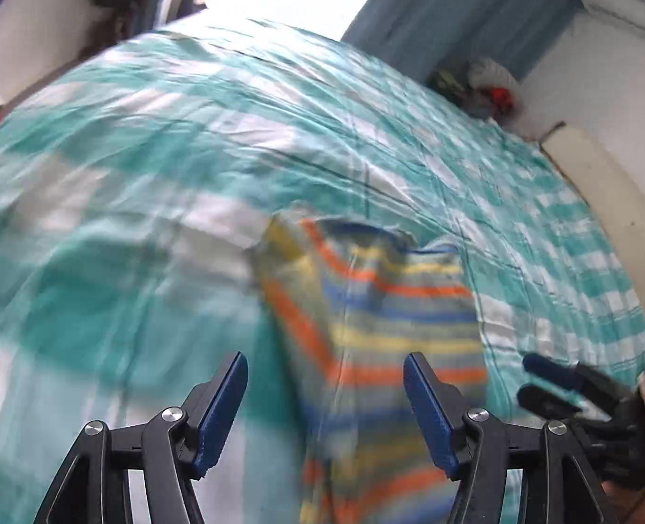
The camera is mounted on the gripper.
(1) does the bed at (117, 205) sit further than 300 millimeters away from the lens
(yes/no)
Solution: No
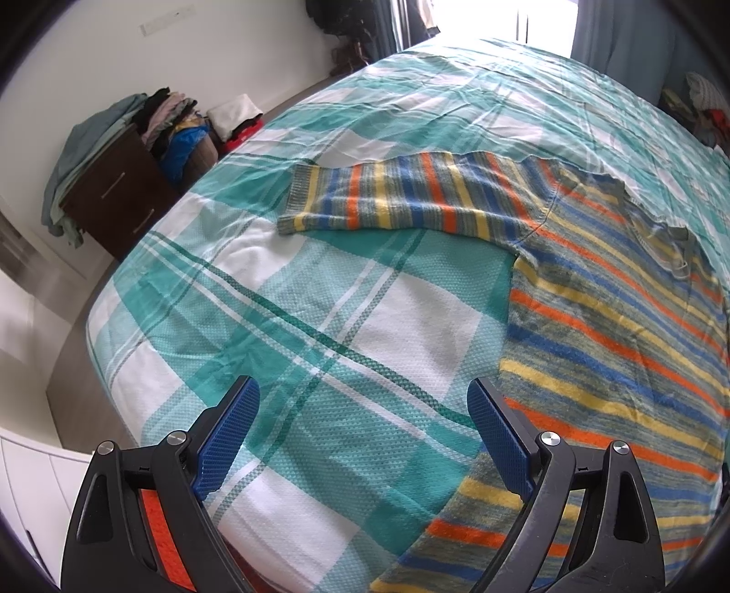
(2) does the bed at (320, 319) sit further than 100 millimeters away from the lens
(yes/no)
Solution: Yes
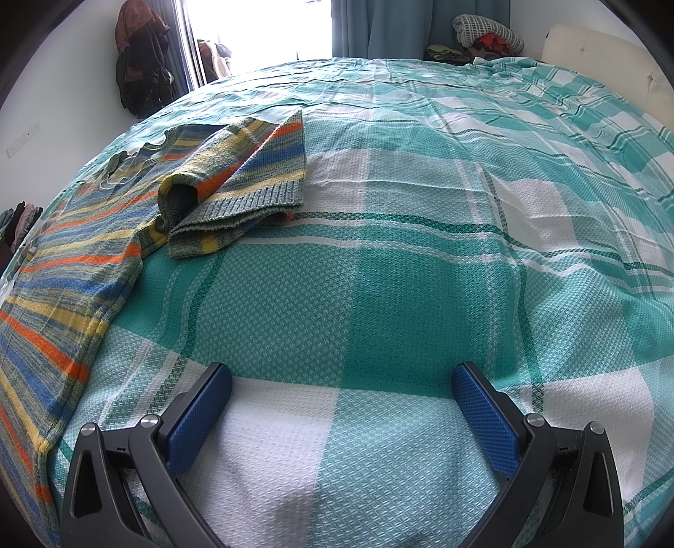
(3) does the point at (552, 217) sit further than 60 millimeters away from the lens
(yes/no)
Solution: Yes
